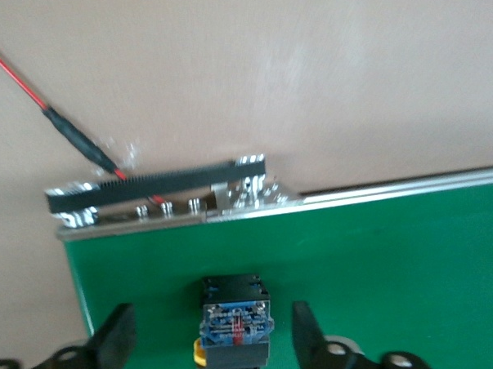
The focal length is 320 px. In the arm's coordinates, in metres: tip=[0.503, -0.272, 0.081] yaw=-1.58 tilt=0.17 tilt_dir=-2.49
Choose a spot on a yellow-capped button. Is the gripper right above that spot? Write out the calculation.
Yellow-capped button: pixel (236, 324)
Going straight down, the gripper lands at: (214, 313)
Error right in the image ≈ 0.011 m
Error up in the image ≈ -0.001 m
Image right, in the arm's axes = (cos(yaw), sin(yaw)) = (cos(-1.58), sin(-1.58)) = (-0.009, -1.000)
Image up, in the arm's axes = (-sin(yaw), cos(yaw)) = (1.000, -0.009)
Move = error right × image right + error up × image up = 0.011 × (-0.009, -1.000) + (-0.001) × (1.000, -0.009) = (-0.001, -0.011) m
Target = tip + move = (0.503, -0.272) + (-0.001, -0.011) = (0.502, -0.283) m
Distance to move = √((-0.001)² + (-0.011)²) = 0.011 m
Lined up (within 0.02 m)? 0.011 < 0.02, so yes
